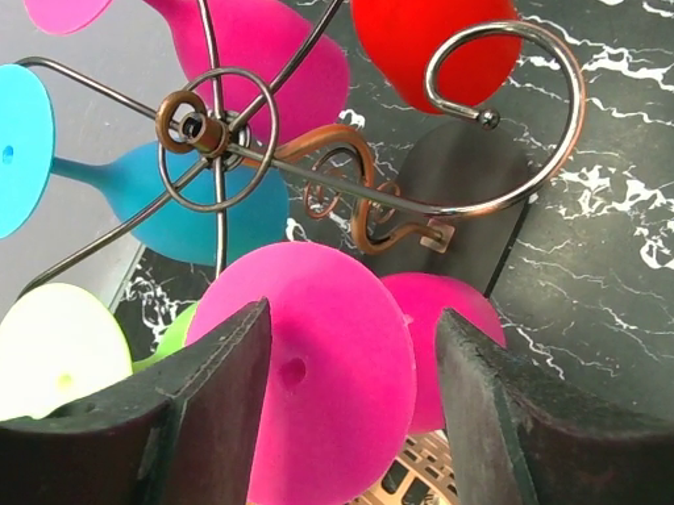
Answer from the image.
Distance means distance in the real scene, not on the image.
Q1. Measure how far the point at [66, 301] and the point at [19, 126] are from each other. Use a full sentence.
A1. The 3D distance between the point at [66, 301] and the point at [19, 126] comes to 0.087 m.

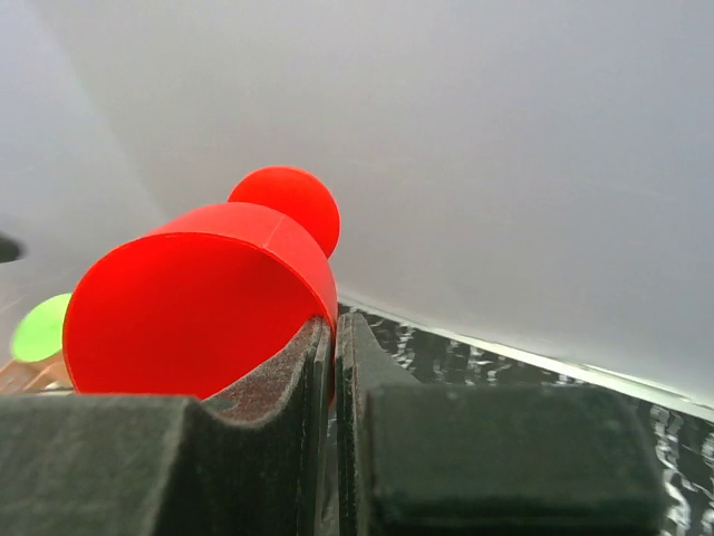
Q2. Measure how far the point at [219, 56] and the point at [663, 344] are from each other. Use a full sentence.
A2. The 3D distance between the point at [219, 56] and the point at [663, 344] comes to 0.724 m.

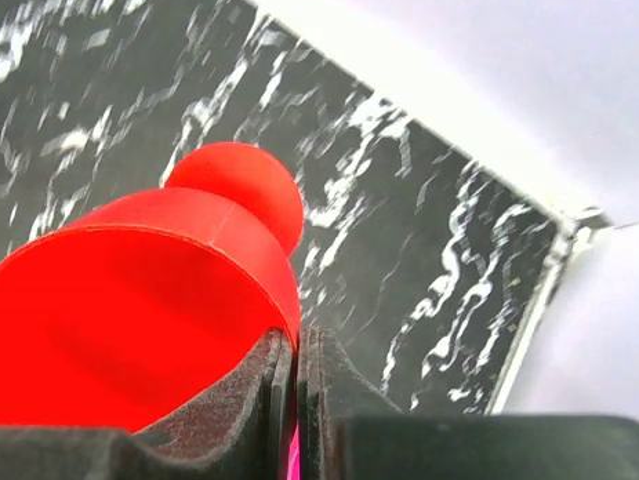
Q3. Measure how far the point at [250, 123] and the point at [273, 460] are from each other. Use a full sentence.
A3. The 3D distance between the point at [250, 123] and the point at [273, 460] comes to 0.442 m.

